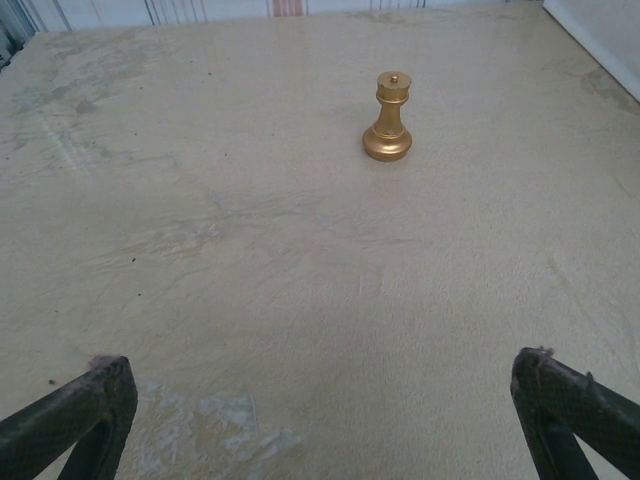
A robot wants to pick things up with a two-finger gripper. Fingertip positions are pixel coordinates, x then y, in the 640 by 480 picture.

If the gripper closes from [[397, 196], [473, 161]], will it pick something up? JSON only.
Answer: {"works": false, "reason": "misses"}

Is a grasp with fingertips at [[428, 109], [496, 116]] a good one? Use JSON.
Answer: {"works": false, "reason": "misses"}

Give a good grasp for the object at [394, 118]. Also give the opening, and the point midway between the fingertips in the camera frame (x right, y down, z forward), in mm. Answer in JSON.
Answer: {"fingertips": [[353, 127], [423, 132]], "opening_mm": 40, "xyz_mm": [42, -63, 227]}

